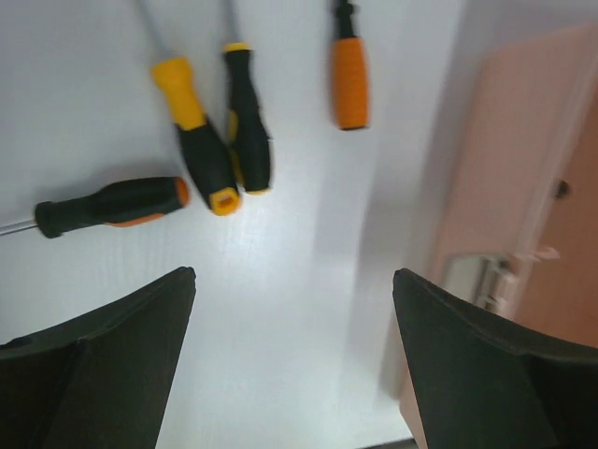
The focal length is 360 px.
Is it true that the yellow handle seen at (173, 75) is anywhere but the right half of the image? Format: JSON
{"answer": "yes"}
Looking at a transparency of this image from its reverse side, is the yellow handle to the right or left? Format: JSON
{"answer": "right"}
